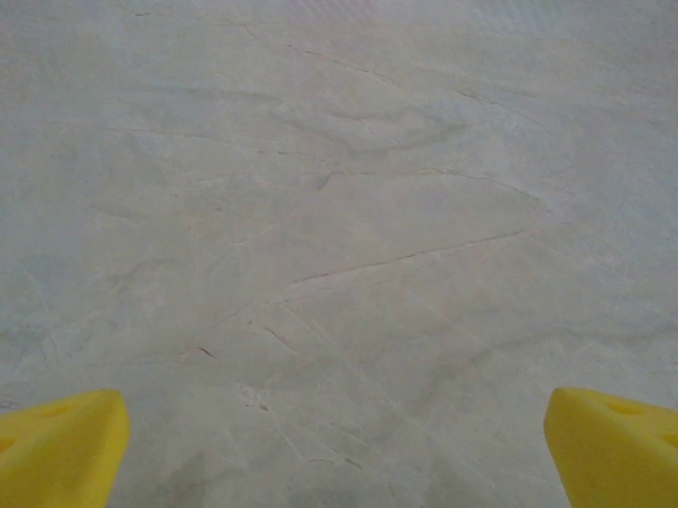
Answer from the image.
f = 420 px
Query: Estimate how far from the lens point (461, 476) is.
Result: 0.124 m
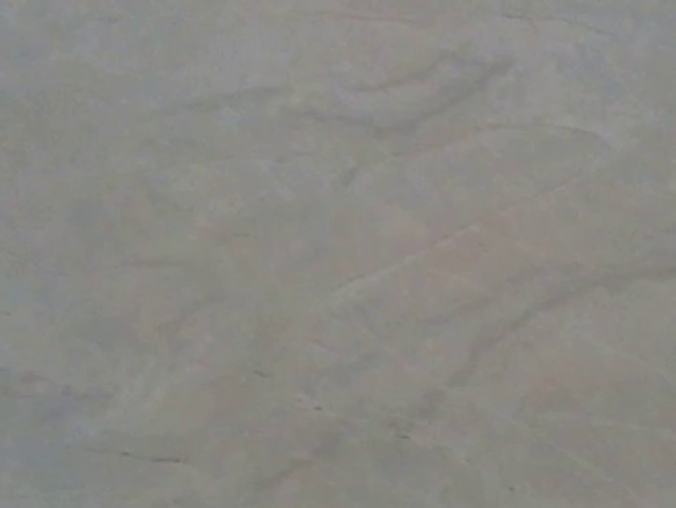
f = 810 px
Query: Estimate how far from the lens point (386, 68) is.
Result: 0.357 m
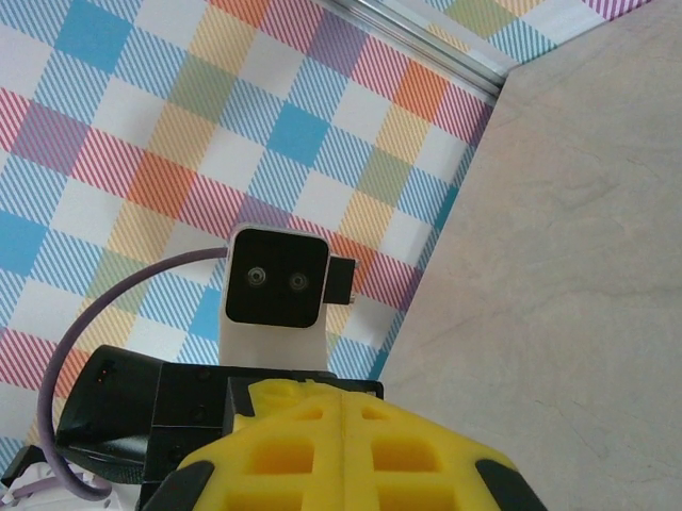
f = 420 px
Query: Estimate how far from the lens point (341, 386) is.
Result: 0.165 m
